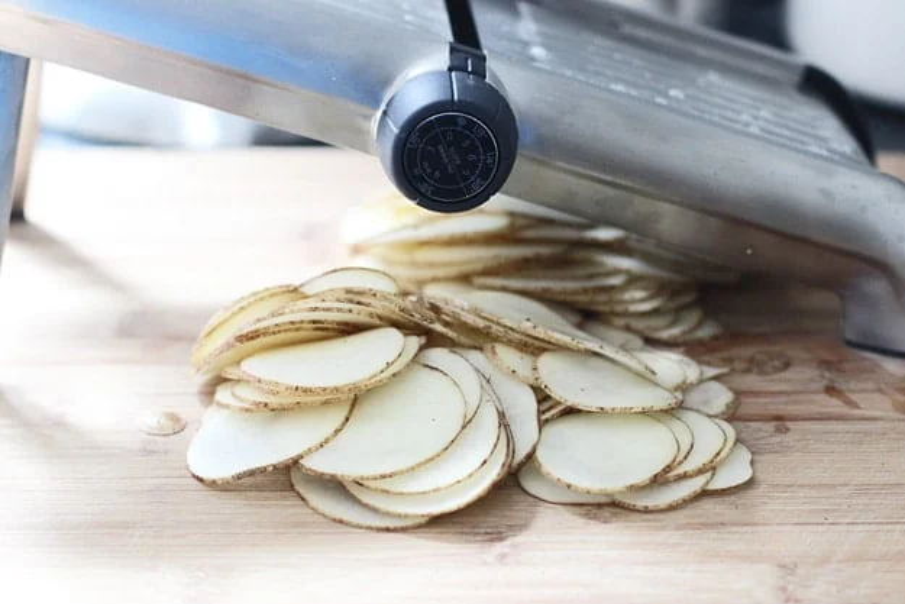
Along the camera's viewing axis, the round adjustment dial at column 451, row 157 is 68 centimeters out.
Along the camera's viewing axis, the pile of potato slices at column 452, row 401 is 70 centimeters out.
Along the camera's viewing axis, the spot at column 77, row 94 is 99 centimeters out.
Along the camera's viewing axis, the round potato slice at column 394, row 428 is 70 centimeters out.
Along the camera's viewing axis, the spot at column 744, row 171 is 74 centimeters out.
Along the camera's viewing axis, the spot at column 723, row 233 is 76 centimeters out.
